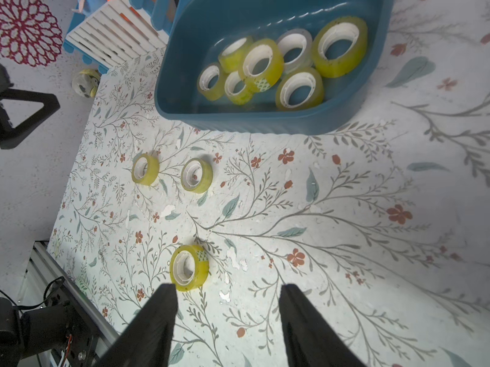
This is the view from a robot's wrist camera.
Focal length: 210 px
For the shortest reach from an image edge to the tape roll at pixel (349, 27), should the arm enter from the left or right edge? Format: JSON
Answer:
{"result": "right"}
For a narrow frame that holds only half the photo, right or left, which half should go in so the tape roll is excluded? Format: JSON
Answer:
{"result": "left"}
